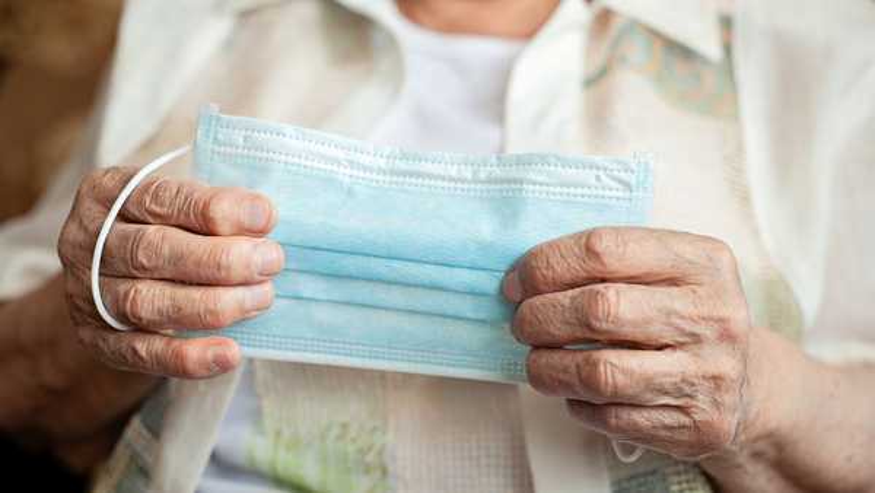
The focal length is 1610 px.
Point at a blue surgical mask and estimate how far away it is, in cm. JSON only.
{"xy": [404, 244], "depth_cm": 60.6}
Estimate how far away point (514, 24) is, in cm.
76.4
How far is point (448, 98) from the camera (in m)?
0.749
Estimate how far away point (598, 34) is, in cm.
74.7
